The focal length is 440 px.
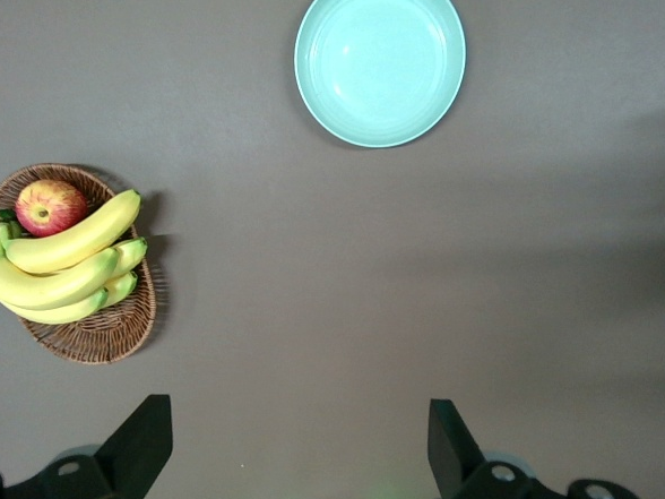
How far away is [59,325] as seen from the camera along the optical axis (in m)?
0.613

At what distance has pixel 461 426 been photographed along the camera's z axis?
128 millimetres

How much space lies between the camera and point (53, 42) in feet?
1.789

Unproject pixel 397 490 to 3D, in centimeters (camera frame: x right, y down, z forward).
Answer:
(10.2, 37.7, 67.4)

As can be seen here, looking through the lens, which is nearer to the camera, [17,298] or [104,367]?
[17,298]

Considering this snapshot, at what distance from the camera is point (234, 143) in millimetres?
566

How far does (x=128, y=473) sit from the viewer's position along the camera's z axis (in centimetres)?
11.8

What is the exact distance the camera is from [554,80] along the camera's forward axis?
535 millimetres

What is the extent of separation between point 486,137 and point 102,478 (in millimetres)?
549

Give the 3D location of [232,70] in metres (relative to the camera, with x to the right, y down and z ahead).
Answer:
(-0.125, -0.222, 0.546)

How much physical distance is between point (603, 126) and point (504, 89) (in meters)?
0.132

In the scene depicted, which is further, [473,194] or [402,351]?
[402,351]

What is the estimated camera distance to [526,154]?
556 millimetres

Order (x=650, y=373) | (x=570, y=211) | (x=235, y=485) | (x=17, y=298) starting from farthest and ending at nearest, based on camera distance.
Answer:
(x=235, y=485) > (x=650, y=373) > (x=570, y=211) > (x=17, y=298)

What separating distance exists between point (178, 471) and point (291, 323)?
1.042ft

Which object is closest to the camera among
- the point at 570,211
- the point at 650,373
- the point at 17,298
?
the point at 17,298

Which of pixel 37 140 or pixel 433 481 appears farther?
pixel 433 481

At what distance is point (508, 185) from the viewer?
1.853 ft

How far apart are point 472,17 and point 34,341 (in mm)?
745

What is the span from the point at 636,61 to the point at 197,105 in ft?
1.763

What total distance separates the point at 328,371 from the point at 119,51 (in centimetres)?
50.6

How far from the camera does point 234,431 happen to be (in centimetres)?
66.2

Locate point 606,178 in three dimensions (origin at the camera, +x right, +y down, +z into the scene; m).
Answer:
(0.349, -0.091, 0.559)
